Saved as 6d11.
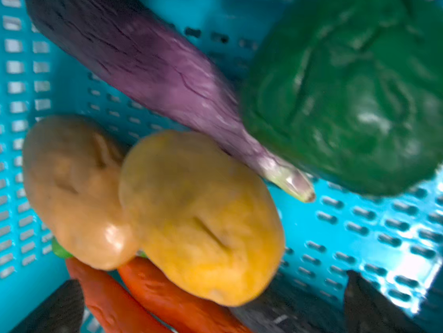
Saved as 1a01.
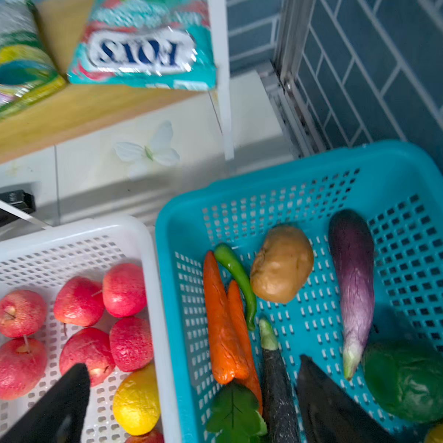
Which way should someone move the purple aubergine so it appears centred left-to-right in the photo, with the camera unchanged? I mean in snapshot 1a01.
Left

